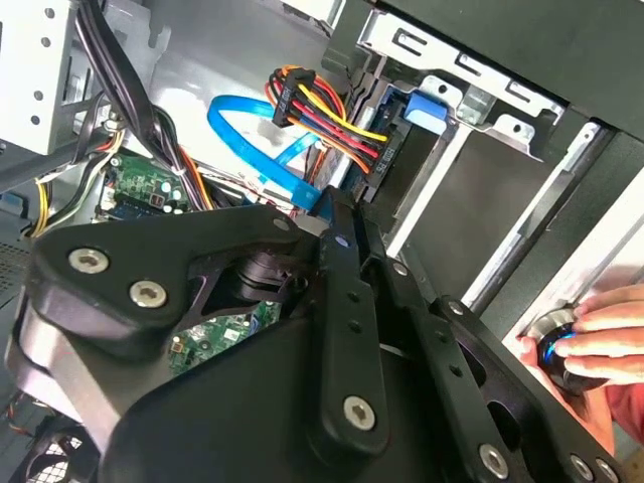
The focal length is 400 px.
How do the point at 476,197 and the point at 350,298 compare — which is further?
the point at 476,197

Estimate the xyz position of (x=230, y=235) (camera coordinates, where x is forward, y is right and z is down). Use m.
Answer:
(0.096, -0.021, -0.001)

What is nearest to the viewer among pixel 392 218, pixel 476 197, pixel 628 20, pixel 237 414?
pixel 237 414

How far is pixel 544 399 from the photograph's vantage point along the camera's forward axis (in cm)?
9.3

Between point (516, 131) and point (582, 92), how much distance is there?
0.03m

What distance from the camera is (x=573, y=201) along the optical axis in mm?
160

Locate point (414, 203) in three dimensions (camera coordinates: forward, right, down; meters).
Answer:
(0.181, 0.043, -0.016)

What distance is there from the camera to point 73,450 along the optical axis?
33.3cm

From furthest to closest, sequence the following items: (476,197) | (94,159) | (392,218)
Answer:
(94,159) → (476,197) → (392,218)

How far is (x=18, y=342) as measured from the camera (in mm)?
72

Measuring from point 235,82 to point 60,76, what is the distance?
166 mm

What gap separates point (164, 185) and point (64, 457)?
0.790ft

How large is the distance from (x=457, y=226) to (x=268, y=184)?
5.07 inches

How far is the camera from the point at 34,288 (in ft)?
0.21

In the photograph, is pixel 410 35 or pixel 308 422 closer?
pixel 308 422

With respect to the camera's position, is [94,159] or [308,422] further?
[94,159]

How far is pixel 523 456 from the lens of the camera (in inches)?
3.40

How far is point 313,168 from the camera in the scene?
258 millimetres

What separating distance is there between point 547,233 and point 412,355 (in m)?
0.11

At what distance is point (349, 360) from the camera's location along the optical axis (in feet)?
0.24

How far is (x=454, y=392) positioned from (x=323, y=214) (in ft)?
0.27

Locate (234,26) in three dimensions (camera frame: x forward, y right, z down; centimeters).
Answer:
(28.6, -6.1, -15.4)

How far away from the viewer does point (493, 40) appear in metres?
0.14
